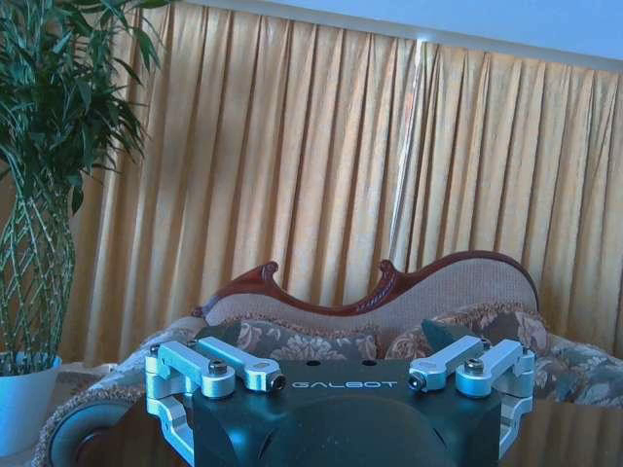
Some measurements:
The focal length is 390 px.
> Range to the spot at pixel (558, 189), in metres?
2.529 metres, roughly.
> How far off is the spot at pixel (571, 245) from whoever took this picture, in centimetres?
250.3 centimetres, roughly.
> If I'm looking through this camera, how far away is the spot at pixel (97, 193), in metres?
Close to 2.311 metres.
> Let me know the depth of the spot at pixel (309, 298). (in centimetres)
The camera is 236.5 centimetres from the spot at pixel (309, 298).
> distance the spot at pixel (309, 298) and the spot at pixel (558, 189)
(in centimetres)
They're about 180.2 centimetres apart.
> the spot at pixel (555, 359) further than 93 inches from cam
Nope.
